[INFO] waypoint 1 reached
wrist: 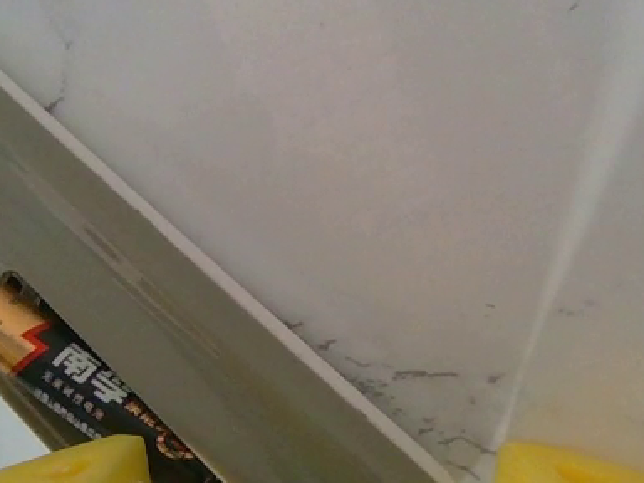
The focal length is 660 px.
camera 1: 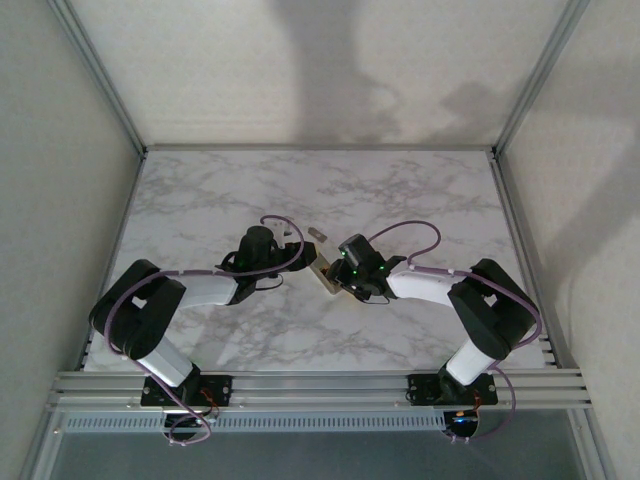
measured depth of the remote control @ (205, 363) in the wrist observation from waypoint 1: 9.4 centimeters
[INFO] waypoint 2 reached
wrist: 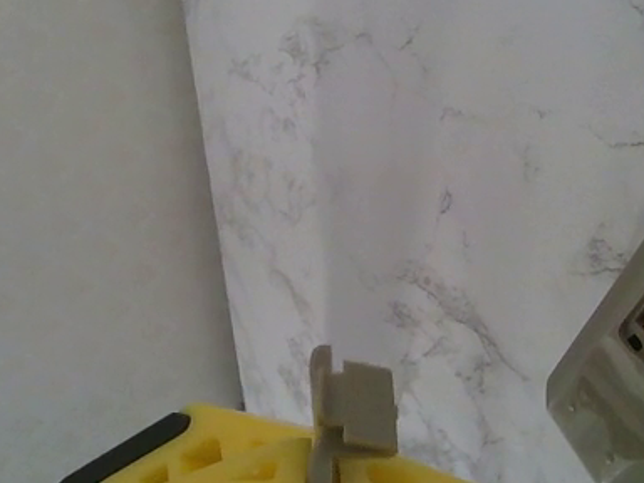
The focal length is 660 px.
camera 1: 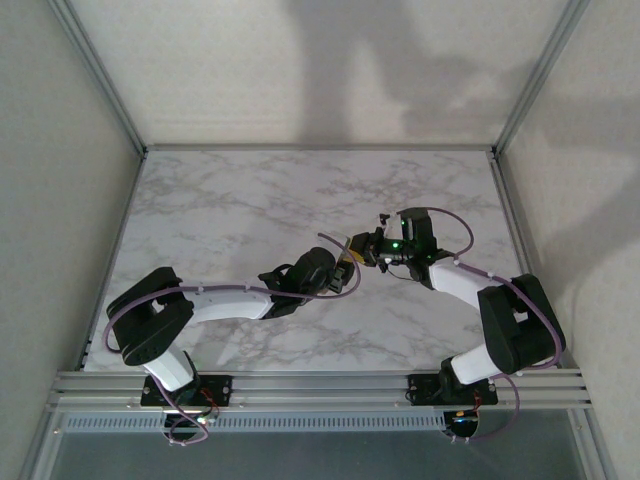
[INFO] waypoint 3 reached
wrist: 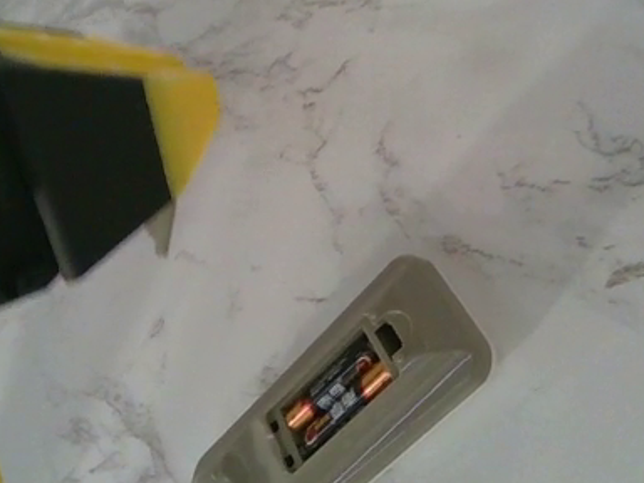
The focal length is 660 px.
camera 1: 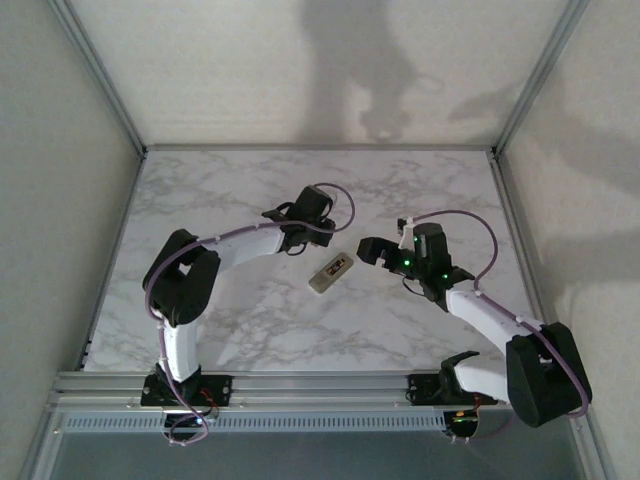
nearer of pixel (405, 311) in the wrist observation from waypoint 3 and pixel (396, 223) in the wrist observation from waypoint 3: pixel (405, 311) in the wrist observation from waypoint 3
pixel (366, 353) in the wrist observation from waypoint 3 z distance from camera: 21.3 centimeters
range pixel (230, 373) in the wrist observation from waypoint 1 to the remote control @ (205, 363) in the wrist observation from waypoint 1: 0.4 centimeters
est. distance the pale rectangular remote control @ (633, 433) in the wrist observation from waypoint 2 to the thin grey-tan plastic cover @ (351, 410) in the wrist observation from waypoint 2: 12.3 centimeters
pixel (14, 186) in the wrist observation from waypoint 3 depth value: 16.2 centimeters
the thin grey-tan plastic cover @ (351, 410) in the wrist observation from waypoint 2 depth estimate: 8.2 centimeters
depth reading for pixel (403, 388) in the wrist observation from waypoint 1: 9.9 centimeters
